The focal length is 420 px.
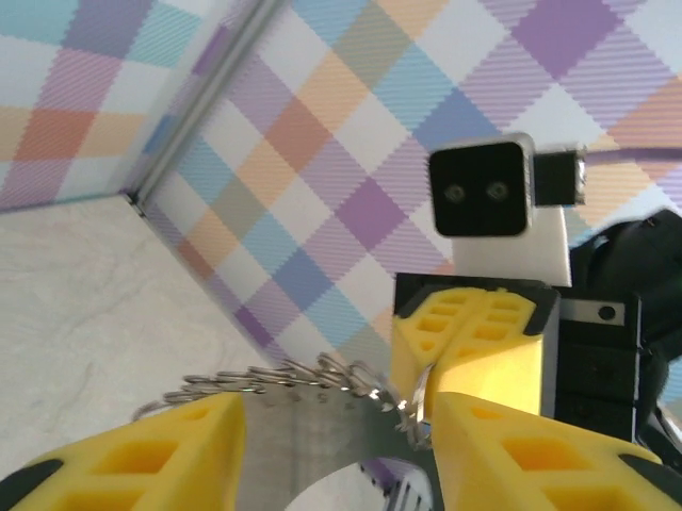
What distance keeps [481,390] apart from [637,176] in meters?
0.548

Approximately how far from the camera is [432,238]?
64.3 cm

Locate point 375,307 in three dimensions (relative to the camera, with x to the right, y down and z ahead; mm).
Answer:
(69, 85, 708)

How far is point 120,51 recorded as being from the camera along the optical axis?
1.717 ft

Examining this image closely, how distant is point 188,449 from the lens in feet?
0.220

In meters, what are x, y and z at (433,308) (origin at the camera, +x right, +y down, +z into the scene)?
(0.037, 0.019, 0.157)

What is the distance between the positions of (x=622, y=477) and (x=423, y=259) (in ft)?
1.991

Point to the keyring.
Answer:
(330, 369)

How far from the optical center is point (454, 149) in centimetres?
17.9

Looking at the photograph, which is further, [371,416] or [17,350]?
[17,350]

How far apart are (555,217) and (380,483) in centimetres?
71.1

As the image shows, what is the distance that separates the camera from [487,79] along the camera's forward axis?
1.827ft

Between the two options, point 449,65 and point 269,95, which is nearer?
point 449,65

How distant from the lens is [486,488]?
64mm

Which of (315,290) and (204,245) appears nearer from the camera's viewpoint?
(315,290)

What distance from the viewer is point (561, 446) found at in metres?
0.069

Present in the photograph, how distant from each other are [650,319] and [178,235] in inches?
30.44

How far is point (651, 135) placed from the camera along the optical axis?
0.508 m
